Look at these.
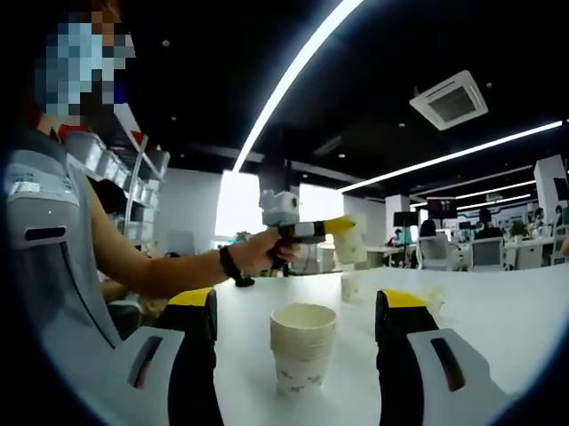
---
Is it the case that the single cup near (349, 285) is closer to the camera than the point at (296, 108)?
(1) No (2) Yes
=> 2
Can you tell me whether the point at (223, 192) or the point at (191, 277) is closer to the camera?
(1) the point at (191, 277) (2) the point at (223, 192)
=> 1
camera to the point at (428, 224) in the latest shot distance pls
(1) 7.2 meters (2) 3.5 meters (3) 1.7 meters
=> 3
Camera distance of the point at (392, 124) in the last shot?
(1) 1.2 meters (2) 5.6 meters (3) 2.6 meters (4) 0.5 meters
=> 3
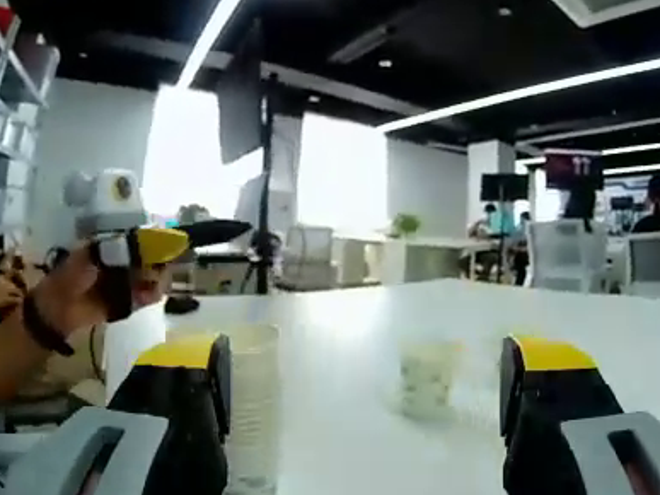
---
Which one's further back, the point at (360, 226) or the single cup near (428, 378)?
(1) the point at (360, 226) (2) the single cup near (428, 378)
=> 1
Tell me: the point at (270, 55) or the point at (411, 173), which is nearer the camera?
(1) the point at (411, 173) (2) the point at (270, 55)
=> 2
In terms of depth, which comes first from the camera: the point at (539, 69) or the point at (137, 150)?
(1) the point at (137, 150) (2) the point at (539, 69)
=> 2
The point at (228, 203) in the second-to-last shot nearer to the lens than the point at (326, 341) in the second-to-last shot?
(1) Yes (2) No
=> 2
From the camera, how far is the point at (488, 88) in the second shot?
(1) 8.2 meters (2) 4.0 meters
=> 2
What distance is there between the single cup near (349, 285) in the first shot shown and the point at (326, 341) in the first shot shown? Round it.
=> 0.4 meters.
